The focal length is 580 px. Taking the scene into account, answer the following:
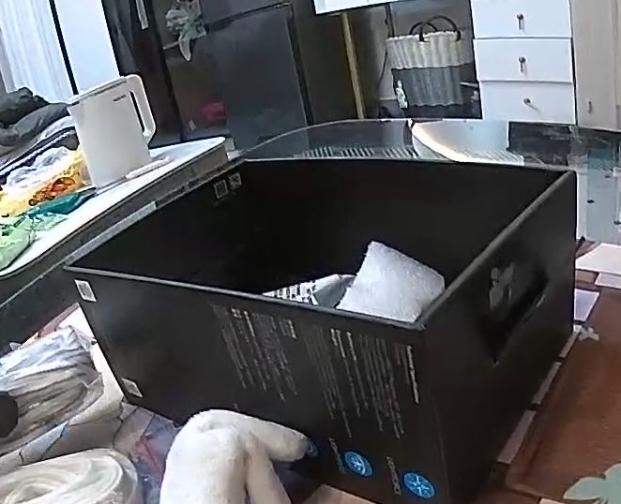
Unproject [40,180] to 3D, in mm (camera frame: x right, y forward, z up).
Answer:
(-662, 1308, 217)

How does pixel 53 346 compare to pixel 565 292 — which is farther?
pixel 53 346

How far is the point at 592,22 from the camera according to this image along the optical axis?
5.226 feet

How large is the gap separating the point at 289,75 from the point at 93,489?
2.363 m

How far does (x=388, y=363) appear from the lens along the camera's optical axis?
5.35 inches

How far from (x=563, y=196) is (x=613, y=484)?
0.103m

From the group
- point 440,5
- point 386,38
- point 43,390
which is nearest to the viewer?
point 43,390

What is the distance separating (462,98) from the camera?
2081 mm

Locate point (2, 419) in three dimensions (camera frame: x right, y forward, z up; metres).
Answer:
(-0.128, 0.203, -0.055)

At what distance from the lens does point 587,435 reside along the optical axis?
0.569ft

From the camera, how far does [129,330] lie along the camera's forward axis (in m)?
0.220

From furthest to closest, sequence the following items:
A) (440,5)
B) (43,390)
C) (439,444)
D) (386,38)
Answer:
(386,38), (440,5), (43,390), (439,444)

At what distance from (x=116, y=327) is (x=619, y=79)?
183.5 centimetres

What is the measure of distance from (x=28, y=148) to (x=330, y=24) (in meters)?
1.286

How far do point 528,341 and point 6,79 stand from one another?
395.4 centimetres

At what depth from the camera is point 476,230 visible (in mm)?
237

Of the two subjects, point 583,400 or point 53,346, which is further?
point 53,346

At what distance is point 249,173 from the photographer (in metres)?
0.307

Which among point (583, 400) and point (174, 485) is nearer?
point (174, 485)

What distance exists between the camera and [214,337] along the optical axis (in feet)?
0.594

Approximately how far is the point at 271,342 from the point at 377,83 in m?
2.488

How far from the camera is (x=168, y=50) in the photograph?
9.354 feet

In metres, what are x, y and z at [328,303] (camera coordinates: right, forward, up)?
(0.009, 0.263, -0.023)
